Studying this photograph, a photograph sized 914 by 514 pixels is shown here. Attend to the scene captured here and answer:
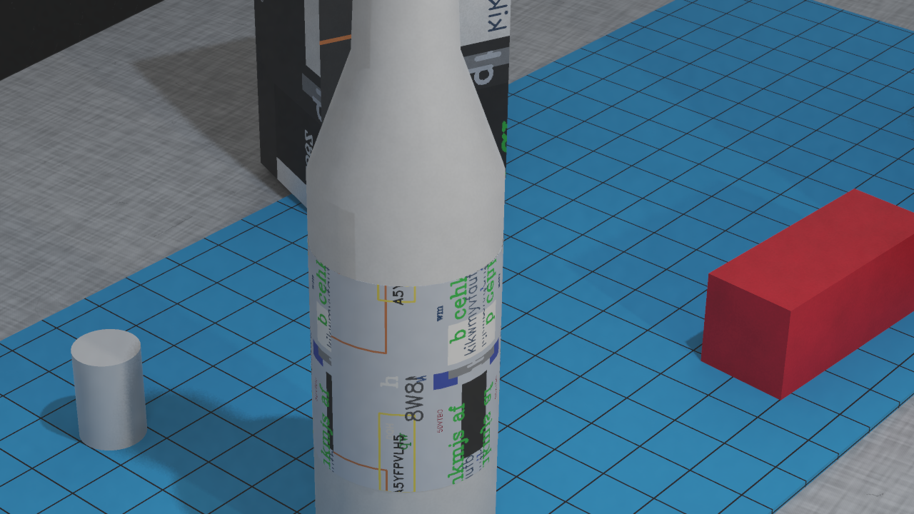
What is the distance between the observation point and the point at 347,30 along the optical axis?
813 mm

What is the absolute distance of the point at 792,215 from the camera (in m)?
0.865

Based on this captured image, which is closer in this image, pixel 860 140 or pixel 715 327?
pixel 715 327

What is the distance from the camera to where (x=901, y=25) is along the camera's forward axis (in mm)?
1051

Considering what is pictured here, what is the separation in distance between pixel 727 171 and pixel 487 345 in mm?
314

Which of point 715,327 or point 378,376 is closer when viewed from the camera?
point 378,376

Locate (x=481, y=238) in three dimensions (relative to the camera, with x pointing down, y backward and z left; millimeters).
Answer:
(-5, -591, -7)

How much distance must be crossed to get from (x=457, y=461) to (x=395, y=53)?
0.449 ft

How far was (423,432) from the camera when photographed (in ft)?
2.015

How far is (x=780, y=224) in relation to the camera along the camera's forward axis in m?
0.858

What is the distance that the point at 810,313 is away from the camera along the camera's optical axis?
735mm

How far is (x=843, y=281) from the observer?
29.31 inches

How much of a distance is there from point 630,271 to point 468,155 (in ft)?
0.833

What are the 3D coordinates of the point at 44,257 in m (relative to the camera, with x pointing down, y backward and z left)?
(0.000, -0.831, 0.172)

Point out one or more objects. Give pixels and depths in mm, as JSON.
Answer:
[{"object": "cylinder", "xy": [109, 389], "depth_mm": 697}]

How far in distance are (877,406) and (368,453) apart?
8.62 inches

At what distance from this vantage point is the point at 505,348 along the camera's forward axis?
2.528 feet

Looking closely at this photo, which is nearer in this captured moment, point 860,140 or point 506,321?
point 506,321
